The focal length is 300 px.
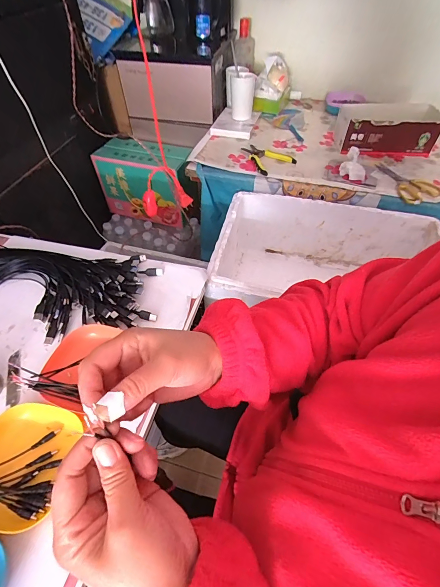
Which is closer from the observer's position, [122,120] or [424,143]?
[424,143]

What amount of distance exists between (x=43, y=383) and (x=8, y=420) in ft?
0.207

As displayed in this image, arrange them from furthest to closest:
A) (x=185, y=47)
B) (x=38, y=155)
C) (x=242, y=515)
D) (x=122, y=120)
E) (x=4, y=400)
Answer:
(x=122, y=120) > (x=185, y=47) > (x=38, y=155) > (x=4, y=400) > (x=242, y=515)

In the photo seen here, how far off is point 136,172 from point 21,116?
35.3 cm

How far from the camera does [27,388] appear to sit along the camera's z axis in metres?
0.440

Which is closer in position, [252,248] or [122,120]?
[252,248]

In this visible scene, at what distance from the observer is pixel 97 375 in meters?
0.231

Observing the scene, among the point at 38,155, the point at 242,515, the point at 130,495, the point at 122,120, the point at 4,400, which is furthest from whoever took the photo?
the point at 122,120

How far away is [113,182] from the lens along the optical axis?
1091 millimetres

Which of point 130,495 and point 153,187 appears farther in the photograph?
point 153,187

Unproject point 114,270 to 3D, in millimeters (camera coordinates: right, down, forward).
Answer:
(-208, -45, 600)

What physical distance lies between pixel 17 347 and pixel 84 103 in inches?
31.69

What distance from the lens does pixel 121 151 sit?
3.451 ft

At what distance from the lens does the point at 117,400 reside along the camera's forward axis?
0.219m

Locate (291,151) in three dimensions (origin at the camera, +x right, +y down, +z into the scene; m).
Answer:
(0.212, -0.419, 0.900)

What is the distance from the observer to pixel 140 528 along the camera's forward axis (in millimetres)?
191

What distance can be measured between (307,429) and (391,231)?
686 millimetres

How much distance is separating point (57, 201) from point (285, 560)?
98.5 centimetres

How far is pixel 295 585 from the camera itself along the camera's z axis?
216 mm

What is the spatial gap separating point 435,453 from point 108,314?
0.482m

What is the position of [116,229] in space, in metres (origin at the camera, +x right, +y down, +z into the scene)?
(-0.389, -0.239, 1.143)

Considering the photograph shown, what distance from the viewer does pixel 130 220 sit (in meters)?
1.179

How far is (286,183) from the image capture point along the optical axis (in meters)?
0.805
